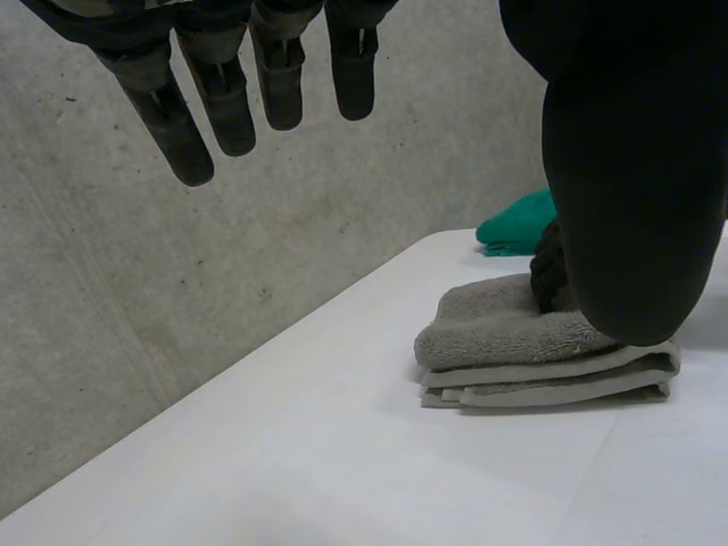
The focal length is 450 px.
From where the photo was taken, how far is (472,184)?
1135 millimetres

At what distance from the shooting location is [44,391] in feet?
1.796

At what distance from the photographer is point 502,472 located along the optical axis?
1.082ft

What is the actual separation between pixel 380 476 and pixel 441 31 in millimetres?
1026

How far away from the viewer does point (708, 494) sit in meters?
0.263

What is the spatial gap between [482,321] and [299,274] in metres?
0.439

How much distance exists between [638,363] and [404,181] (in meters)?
0.695

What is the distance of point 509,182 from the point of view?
1.250 m

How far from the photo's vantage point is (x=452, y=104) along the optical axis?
3.539 ft

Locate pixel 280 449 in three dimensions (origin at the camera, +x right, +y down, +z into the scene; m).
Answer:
(-0.085, 0.175, 0.449)

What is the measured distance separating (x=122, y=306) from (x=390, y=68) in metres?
0.701

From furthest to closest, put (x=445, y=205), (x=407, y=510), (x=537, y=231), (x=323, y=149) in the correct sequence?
(x=445, y=205)
(x=323, y=149)
(x=537, y=231)
(x=407, y=510)

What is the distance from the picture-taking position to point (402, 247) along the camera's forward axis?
96.9cm

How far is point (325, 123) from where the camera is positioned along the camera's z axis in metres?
0.830

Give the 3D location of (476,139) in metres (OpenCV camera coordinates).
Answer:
(0.285, -0.354, 1.144)

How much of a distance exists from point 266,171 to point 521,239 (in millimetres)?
427

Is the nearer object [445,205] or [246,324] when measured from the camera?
[246,324]

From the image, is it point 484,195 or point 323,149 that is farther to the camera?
point 484,195

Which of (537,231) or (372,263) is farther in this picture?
(372,263)

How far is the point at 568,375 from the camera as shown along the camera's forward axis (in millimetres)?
361

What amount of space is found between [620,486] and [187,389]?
57.3cm

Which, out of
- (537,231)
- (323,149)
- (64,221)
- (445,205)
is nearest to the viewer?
(64,221)

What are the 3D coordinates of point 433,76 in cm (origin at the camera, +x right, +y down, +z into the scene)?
(16.0, -46.5, 103.3)
